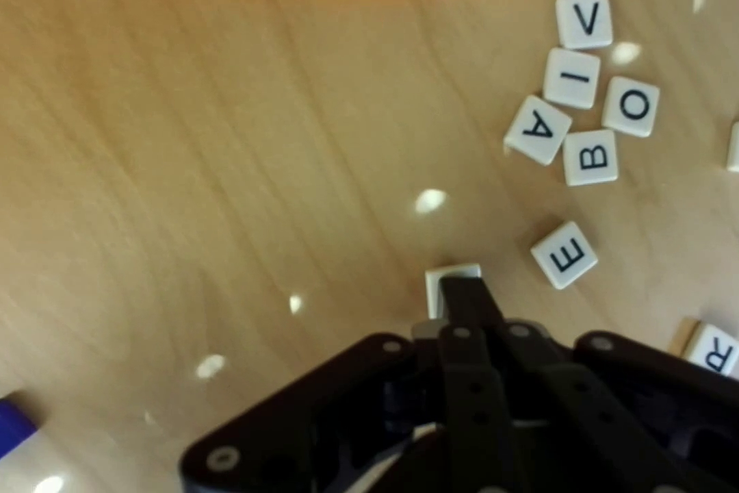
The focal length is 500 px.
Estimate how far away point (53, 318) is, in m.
0.161
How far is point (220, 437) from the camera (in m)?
0.091
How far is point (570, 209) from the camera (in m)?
0.185
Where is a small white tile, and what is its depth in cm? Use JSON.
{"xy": [564, 254], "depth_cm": 18.0}
